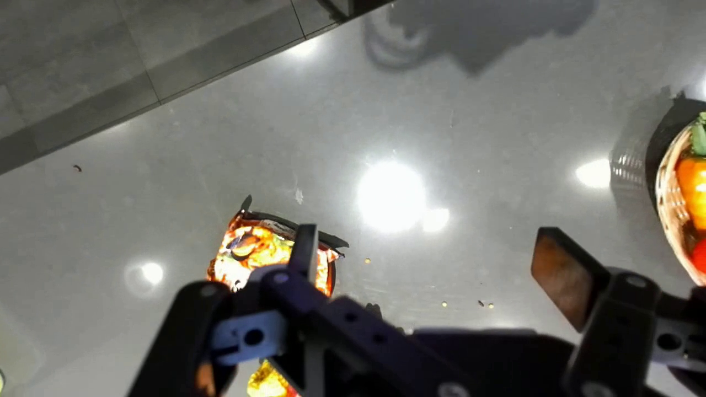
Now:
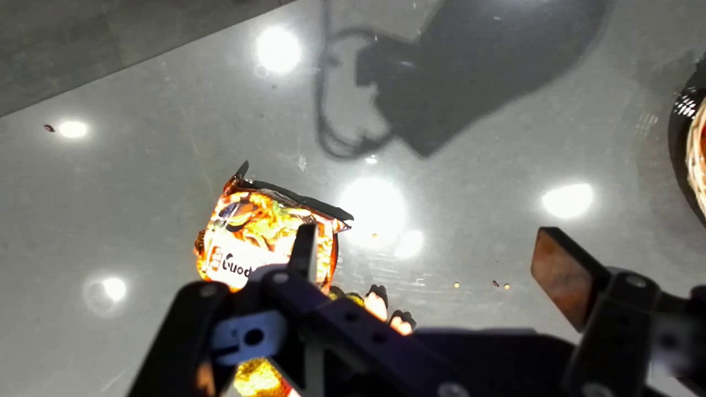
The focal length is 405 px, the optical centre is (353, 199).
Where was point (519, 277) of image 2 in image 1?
[502, 297]
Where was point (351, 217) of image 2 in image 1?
[345, 244]
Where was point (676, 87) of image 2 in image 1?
[653, 122]
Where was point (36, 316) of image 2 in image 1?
[80, 327]
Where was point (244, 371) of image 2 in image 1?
[255, 380]
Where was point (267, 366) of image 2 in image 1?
[274, 376]
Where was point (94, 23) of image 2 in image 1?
[114, 28]
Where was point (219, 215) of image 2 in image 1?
[227, 247]
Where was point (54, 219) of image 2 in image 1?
[88, 246]
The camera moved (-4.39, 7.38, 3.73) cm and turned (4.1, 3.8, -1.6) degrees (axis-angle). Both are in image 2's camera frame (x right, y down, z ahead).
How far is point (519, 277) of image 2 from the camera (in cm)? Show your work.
Same point in image 1: (502, 297)
Lens distortion: small
Without the rotation = (502, 297) rotated by (-4.1, -3.8, 1.6) degrees = (472, 330)
Disparity in y = 330 − 277 = 53 px
Pixels from centre = 330 − 199 = 131 px
Depth = (focal length × move down − pixels from centre × move ahead) ÷ disparity = (405 × 7.38 − 131 × 3.73) ÷ 53 = (2988.9 − 488.63) ÷ 53 = 2500.27 ÷ 53 = 47.2 cm
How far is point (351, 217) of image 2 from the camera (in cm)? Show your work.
Same point in image 1: (345, 244)
Lens distortion: small
Without the rotation = (345, 244) rotated by (-4.1, -3.8, 1.6) degrees = (316, 273)
Disparity in y = 273 − 217 = 56 px
Pixels from centre = 273 − 199 = 74 px
Depth = (focal length × move down − pixels from centre × move ahead) ÷ disparity = (405 × 7.38 − 74 × 3.73) ÷ 56 = (2988.9 − 276.02) ÷ 56 = 2712.88 ÷ 56 = 48.4 cm
